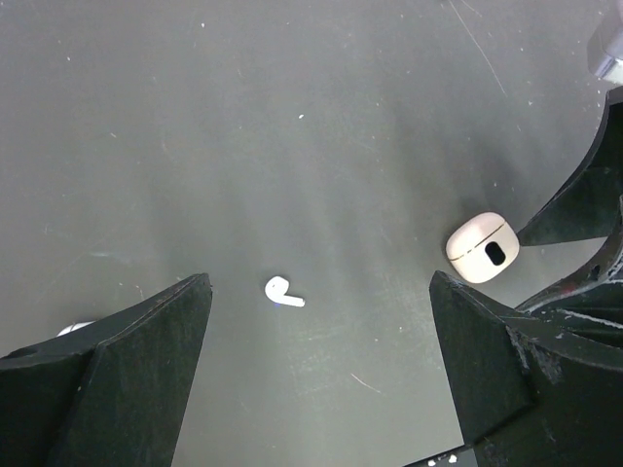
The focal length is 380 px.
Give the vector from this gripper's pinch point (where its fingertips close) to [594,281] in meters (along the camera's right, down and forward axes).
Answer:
(0.134, 0.004, 0.033)

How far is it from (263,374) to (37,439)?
233 mm

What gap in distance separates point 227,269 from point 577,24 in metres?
0.37

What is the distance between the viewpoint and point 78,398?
0.07 meters

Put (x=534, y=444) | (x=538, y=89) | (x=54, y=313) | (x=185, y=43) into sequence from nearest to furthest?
(x=534, y=444) < (x=54, y=313) < (x=185, y=43) < (x=538, y=89)

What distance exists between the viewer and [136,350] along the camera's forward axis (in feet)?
0.30

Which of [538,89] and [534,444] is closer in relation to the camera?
[534,444]

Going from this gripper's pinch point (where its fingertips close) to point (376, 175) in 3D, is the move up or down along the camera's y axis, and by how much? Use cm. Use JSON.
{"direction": "up", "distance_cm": 6.6}

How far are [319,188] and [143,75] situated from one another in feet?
0.53

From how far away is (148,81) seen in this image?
293 millimetres

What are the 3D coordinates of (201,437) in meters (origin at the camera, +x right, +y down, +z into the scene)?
(-0.085, 0.150, 0.278)

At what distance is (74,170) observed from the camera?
28.3cm

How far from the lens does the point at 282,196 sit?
0.30 meters

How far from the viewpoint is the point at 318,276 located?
0.29 metres

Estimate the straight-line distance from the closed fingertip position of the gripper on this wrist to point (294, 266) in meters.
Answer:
0.14

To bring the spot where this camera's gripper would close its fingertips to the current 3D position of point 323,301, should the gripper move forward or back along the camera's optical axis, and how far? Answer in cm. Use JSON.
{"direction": "forward", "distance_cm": 14.4}

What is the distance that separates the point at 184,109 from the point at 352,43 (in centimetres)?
14.6

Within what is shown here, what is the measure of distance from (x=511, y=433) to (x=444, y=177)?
0.25 metres

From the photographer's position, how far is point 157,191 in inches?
11.32

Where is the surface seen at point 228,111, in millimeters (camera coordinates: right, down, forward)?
(-69, -96, 297)

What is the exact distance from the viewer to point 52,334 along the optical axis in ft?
0.90

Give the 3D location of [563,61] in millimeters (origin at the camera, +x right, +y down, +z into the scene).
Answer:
(215, -150, 328)

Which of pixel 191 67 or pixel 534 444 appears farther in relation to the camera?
pixel 191 67

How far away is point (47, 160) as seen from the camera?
0.923ft

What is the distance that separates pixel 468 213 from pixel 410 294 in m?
0.08

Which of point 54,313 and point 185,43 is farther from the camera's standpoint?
point 185,43

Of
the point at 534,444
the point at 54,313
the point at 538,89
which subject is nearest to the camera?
the point at 534,444
